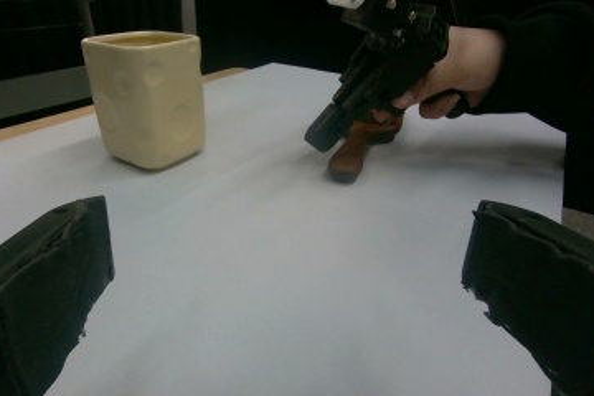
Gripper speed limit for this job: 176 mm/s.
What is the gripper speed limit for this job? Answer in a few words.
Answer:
176 mm/s
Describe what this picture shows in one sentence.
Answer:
A pale yellow cup stands on a white tabletop while a person's hand holds a black gripper-like device over a brown object, with two dark gripper fingers at the near edges.
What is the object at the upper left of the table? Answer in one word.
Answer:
Cup
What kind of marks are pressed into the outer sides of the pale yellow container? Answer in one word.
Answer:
Dimples
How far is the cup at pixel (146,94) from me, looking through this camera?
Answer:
292mm
